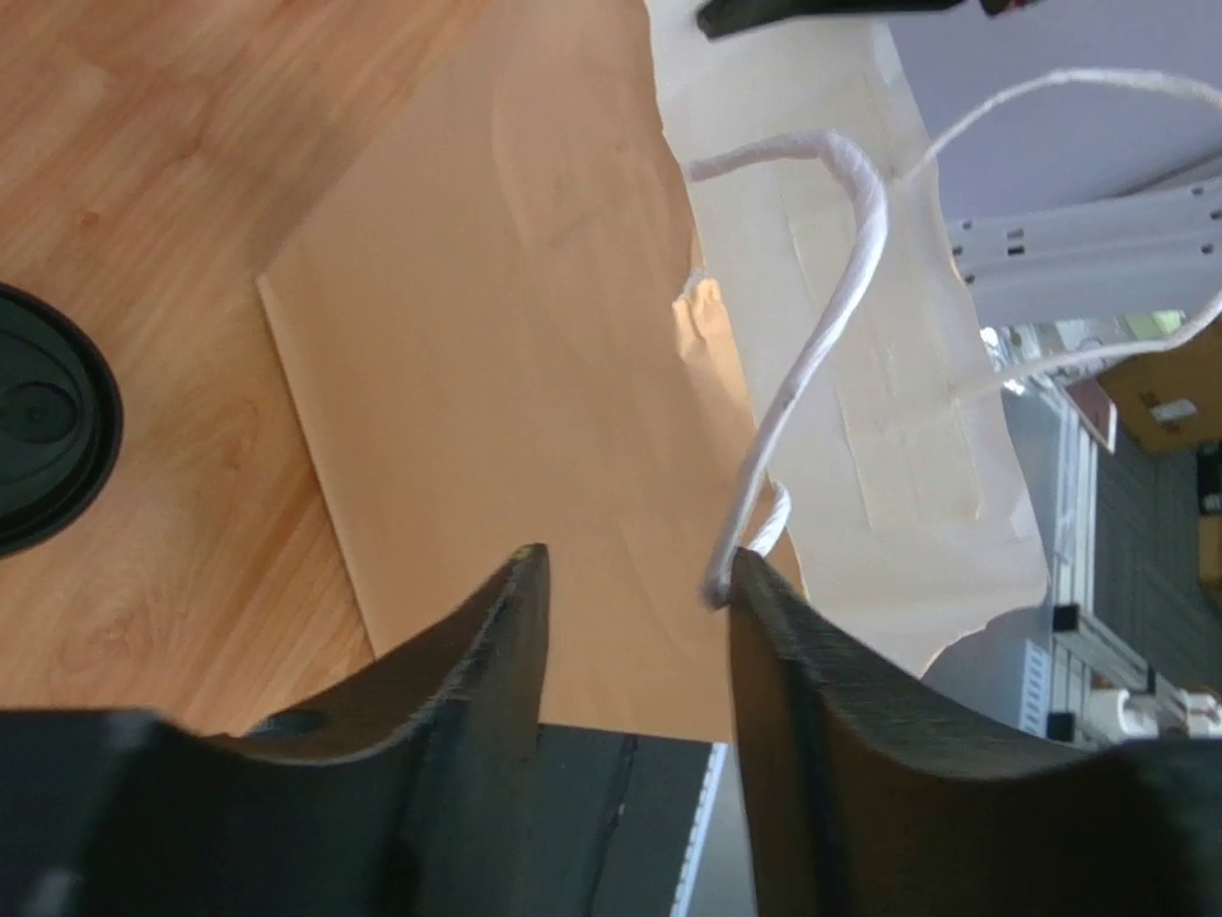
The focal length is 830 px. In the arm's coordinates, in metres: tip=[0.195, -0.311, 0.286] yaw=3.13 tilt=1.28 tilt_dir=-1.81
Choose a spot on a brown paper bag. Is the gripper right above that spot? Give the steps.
Brown paper bag: pixel (514, 373)
Where the gripper would land: (258, 668)
Error right in the image ≈ 0.013 m
Error up in the image ≈ 0.071 m
Image right, in the arm's axes = (cos(yaw), sin(yaw)) = (cos(3.13), sin(3.13)) = (-1.000, 0.012)
Image up, in the arm's axes = (-sin(yaw), cos(yaw)) = (-0.012, -1.000)
Move = error right × image right + error up × image up = 0.013 × (-1.000, 0.012) + 0.071 × (-0.012, -1.000) = (-0.014, -0.071) m
Goal = tip + move = (0.195, -0.311) + (-0.014, -0.071) = (0.181, -0.382) m
Length of the move = √((-0.014)² + (-0.071)²) = 0.072 m
Lined up (within 0.02 m)? 0.072 ≥ 0.02, so no
